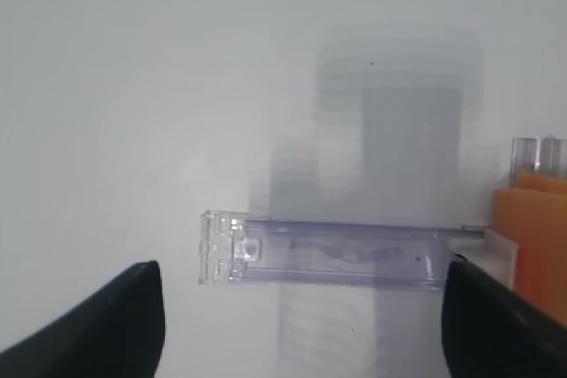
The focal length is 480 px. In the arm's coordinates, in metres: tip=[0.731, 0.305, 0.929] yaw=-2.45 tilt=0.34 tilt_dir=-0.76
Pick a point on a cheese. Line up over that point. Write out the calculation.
Cheese: pixel (558, 251)
Going straight down, the gripper lands at: (309, 210)
Error right in the image ≈ 0.096 m
Error up in the image ≈ -0.006 m
Image right, in the arm's axes = (cos(yaw), sin(yaw)) = (cos(-2.45), sin(-2.45)) = (-0.770, -0.638)
Image up, in the arm's axes = (-sin(yaw), cos(yaw)) = (0.638, -0.770)
Move = error right × image right + error up × image up = 0.096 × (-0.770, -0.638) + (-0.006) × (0.638, -0.770) = (-0.078, -0.057) m
Goal = tip + move = (0.731, 0.305) + (-0.078, -0.057) = (0.653, 0.248) m
Length of the move = √((-0.078)² + (-0.057)²) = 0.097 m
Lined up before moving (within 0.02 m)? 0.097 ≥ 0.02, so no
